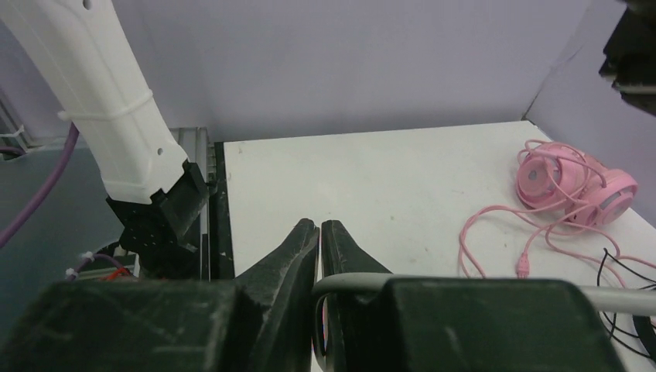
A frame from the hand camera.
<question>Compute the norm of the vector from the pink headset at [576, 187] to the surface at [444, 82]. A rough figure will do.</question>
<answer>approx 32 centimetres</answer>
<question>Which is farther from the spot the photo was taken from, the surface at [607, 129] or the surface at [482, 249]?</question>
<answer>The surface at [607, 129] is the more distant one.</answer>
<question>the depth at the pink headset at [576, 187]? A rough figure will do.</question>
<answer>The camera is 50 centimetres from the pink headset at [576, 187].</answer>
